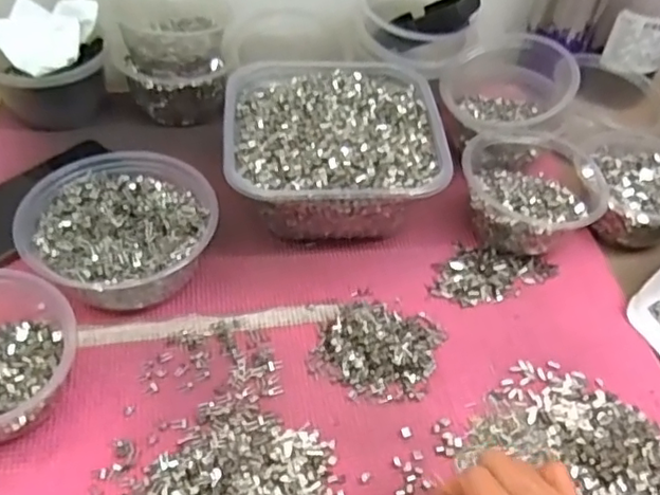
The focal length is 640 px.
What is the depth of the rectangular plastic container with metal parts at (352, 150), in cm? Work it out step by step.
Edges: (222, 153), (450, 153)
Physical size ≈ 19.3 cm
Size in pixels = 450 − 222 = 228 px
Depth = focal length × physical size / size in pixels = 640 × 19.3 / 228 = 54.2 cm
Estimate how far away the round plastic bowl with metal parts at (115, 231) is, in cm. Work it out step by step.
Edges: (11, 231), (216, 231)
Physical size ≈ 15.4 cm
Size in pixels = 216 − 11 = 205 px
Depth = focal length × physical size / size in pixels = 640 × 15.4 / 205 = 48.1 cm
